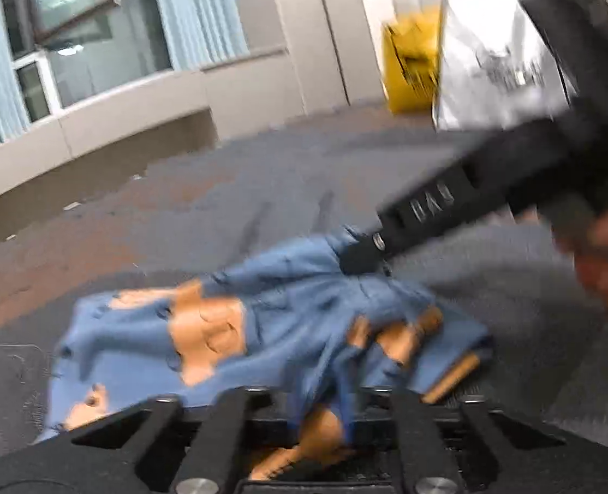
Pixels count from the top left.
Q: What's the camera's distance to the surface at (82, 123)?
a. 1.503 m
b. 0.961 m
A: a. 1.503 m
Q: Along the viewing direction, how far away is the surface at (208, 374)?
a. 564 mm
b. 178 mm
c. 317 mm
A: b. 178 mm
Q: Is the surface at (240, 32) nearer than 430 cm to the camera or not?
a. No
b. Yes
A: b. Yes
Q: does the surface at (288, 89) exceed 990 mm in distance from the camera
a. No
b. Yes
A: b. Yes
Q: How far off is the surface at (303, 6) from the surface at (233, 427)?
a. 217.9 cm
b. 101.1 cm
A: a. 217.9 cm
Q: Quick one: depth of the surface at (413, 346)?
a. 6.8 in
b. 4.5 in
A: a. 6.8 in
